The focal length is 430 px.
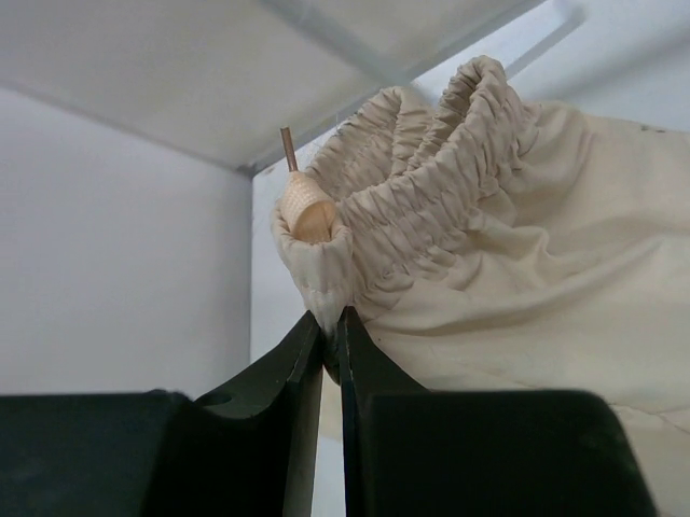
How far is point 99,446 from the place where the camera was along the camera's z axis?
0.095 ft

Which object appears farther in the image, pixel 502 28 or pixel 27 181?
pixel 27 181

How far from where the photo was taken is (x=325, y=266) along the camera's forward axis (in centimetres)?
12.4

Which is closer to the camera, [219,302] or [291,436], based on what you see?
[291,436]

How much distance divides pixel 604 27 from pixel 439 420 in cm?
53.3

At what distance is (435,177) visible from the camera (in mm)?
191

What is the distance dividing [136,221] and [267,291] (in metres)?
0.254

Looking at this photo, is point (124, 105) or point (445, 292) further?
point (124, 105)

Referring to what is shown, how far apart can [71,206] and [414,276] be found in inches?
25.08

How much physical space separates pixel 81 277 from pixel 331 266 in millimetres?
648

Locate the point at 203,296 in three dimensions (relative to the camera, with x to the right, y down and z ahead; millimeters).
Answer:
(-271, 74, 773)

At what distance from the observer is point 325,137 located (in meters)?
0.726

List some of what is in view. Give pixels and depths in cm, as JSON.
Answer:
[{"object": "gathered waistband", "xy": [431, 182], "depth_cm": 19.2}]

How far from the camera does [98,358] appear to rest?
0.629 m

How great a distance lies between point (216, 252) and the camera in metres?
0.809

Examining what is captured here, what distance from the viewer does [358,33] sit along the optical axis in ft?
1.808

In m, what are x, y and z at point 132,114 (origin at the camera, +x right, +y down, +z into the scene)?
(-0.372, -0.243, 0.709)

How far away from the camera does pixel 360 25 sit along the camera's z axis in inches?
21.16
